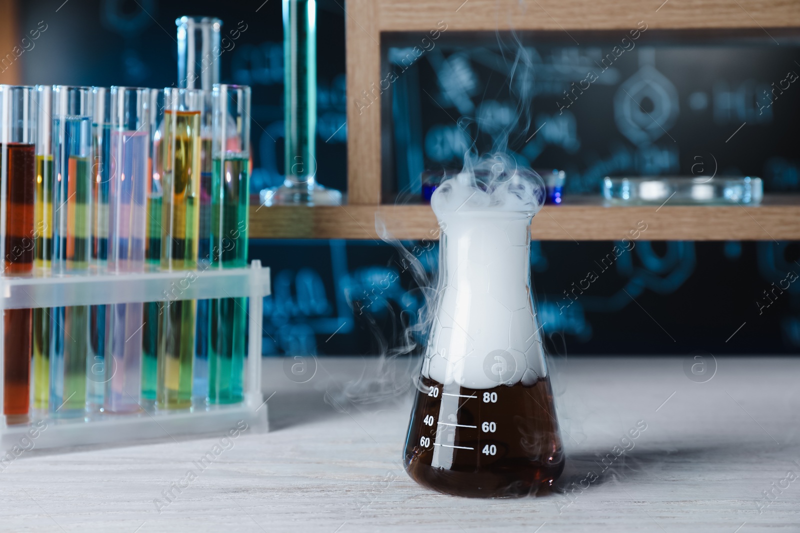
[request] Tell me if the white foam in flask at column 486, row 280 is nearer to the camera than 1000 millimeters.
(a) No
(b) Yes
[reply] (b) Yes
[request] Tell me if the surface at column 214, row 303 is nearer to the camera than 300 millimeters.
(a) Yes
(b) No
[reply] (b) No
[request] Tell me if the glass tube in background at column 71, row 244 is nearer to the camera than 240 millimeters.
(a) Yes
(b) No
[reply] (b) No
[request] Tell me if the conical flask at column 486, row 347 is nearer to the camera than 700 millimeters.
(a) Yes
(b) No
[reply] (a) Yes
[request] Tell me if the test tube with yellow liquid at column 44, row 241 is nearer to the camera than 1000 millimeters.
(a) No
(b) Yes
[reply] (b) Yes
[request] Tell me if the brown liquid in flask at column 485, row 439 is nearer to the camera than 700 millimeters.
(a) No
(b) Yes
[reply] (b) Yes
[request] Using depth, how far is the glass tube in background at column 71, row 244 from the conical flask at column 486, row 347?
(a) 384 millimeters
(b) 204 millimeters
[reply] (b) 204 millimeters
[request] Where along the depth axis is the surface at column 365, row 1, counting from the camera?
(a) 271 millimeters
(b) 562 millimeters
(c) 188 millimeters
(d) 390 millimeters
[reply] (b) 562 millimeters
